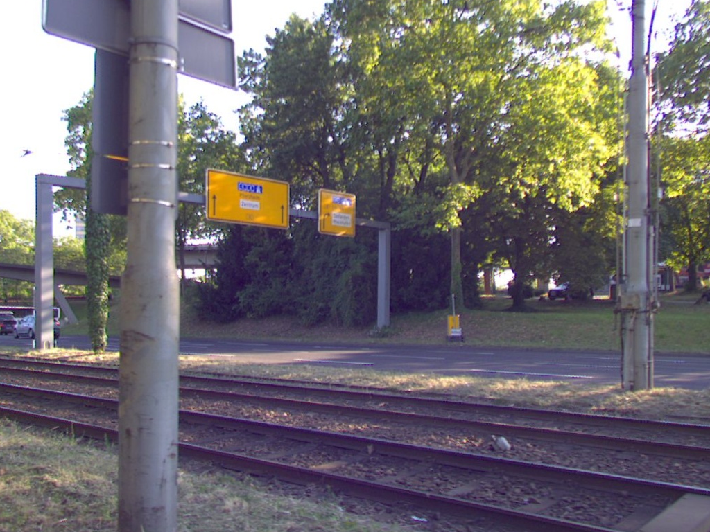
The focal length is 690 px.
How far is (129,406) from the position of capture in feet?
32.7

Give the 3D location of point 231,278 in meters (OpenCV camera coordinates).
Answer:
(-8.33, 0.80, 45.95)

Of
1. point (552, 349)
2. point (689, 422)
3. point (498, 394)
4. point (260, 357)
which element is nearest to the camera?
point (689, 422)

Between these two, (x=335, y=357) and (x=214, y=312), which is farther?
(x=214, y=312)

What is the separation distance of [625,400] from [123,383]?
10237 millimetres

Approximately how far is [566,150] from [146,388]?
26669 millimetres

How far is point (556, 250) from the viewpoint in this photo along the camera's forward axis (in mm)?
41554

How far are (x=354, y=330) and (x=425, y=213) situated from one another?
733 centimetres

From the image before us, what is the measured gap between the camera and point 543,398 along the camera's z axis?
35.7ft

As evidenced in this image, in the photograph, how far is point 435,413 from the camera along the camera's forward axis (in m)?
10.5

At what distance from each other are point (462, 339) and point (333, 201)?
8.58 meters

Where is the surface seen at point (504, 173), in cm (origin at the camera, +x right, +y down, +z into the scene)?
(864, -522, 4132)

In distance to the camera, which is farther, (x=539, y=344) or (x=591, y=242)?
(x=591, y=242)

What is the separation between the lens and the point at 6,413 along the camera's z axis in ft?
30.5

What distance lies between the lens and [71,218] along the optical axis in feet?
198

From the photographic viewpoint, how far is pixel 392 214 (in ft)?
131

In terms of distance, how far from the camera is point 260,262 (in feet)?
145

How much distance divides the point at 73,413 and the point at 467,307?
99.2 ft

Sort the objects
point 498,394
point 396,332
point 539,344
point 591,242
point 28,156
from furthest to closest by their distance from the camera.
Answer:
point 591,242
point 396,332
point 539,344
point 28,156
point 498,394

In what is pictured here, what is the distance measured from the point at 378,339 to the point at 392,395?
77.2 feet

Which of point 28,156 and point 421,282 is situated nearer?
point 28,156

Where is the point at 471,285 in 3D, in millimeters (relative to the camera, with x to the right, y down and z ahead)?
(6542, 1080, 39646)

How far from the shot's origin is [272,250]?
144ft
